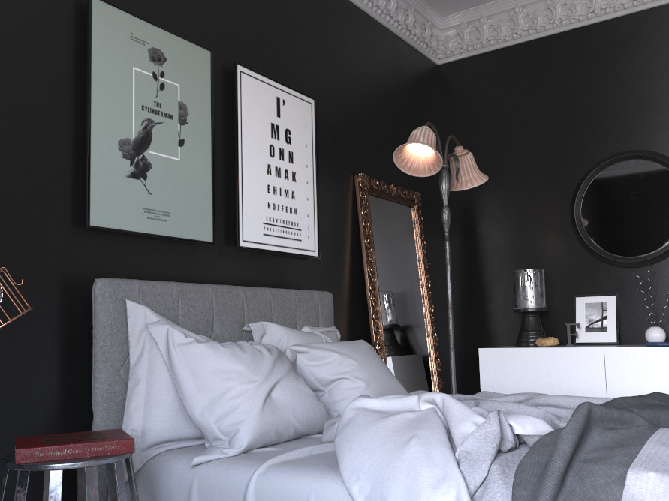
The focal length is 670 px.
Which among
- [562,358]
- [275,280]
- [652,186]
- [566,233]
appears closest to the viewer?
[275,280]

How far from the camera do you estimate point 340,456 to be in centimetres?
217

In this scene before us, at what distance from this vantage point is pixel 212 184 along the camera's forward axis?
3.57 meters

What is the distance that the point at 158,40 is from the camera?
11.0 ft

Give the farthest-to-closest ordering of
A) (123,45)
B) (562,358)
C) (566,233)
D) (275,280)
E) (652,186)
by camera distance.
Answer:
(566,233), (652,186), (562,358), (275,280), (123,45)

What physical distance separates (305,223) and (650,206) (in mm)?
2790

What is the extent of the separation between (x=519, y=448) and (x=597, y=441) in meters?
0.33

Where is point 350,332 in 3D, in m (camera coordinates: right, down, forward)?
(0.11, 0.58, 4.66)

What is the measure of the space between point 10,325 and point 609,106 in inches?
186

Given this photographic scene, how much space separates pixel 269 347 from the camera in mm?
3126

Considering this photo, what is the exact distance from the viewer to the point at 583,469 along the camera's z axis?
1.75 metres

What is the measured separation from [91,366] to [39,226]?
2.11 ft

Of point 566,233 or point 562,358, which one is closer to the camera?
point 562,358

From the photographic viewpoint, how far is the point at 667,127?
5.19 metres

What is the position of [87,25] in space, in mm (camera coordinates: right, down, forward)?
(-1109, -1012, 3001)

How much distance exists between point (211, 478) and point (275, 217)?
1.92 metres

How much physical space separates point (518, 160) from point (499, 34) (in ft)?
3.78

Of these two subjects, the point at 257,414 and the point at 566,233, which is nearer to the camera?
the point at 257,414

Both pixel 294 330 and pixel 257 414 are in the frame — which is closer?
pixel 257 414

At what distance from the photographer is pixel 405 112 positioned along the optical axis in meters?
5.68

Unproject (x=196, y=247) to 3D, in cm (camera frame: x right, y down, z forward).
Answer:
(-73, -1, 350)

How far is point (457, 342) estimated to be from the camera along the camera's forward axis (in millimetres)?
5987

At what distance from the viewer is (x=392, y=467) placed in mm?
2010
